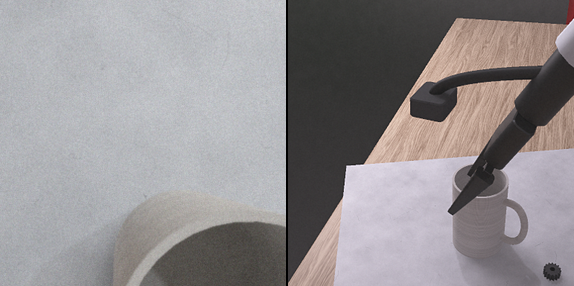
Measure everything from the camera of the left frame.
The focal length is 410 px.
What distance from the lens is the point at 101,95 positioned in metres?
0.231

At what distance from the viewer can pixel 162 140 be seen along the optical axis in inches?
9.12

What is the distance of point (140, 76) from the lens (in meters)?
0.233

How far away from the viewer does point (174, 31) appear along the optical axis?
0.774 ft

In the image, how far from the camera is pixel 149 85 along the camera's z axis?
0.233 metres

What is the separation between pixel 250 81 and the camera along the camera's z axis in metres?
0.237

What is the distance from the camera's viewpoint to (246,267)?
22.6 centimetres
